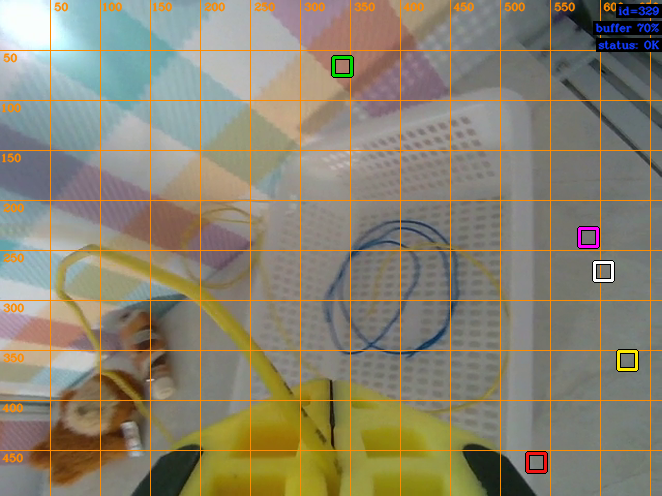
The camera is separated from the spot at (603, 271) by 32.6 cm.
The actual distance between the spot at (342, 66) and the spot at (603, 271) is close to 31.8 cm.
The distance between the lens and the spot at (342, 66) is 43.6 cm.
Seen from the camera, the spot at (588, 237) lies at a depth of 34.1 cm.
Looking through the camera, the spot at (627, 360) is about 29.8 cm away.
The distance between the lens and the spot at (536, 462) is 31.1 cm.
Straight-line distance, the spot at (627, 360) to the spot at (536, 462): 10.3 cm.
